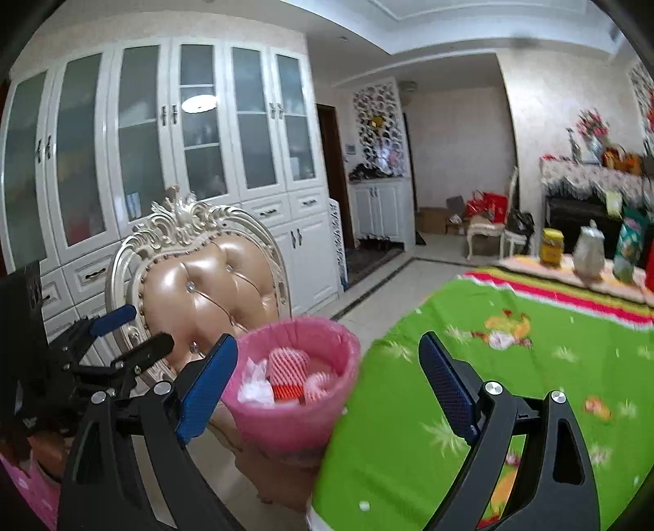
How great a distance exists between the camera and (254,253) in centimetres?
67.4

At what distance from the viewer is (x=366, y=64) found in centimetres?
236.5

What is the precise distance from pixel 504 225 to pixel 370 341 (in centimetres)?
199.0

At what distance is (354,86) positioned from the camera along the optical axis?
9.868ft

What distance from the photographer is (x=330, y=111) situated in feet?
9.782

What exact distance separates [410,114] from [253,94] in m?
3.274

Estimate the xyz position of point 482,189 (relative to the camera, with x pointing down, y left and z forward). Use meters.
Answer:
(-1.241, -2.365, 3.219)

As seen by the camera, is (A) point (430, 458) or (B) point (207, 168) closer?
(A) point (430, 458)

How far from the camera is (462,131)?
121.52 inches

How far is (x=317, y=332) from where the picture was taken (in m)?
0.470

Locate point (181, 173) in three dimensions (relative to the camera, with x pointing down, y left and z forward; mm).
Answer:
(-532, 817, 1149)

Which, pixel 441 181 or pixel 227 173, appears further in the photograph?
pixel 441 181

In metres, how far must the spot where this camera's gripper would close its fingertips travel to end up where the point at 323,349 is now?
0.357

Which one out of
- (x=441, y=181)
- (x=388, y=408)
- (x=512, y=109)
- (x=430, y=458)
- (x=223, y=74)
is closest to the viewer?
(x=430, y=458)

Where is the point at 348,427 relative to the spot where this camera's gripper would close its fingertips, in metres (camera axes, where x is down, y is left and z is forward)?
(0.172, -0.025, 0.158)

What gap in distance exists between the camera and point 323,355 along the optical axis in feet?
1.540

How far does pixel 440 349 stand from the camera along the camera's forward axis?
0.317 feet

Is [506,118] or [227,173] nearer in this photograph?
[227,173]

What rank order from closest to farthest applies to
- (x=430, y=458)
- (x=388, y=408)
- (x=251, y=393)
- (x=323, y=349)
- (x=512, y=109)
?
(x=430, y=458) < (x=388, y=408) < (x=251, y=393) < (x=323, y=349) < (x=512, y=109)

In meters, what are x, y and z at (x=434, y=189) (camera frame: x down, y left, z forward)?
(-1.351, -1.768, 3.838)

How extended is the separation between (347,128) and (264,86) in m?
2.200

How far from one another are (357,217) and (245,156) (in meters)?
2.363

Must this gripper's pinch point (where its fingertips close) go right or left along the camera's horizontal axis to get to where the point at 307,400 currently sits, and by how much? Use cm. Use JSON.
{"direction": "left", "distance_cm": 3.7}

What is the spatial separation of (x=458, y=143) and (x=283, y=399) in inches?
163.77

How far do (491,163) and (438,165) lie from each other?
924 millimetres

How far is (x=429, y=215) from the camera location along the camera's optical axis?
3.909 metres

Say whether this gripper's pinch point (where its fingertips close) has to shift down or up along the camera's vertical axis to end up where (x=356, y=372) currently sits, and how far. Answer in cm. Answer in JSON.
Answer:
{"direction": "down", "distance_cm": 11.1}
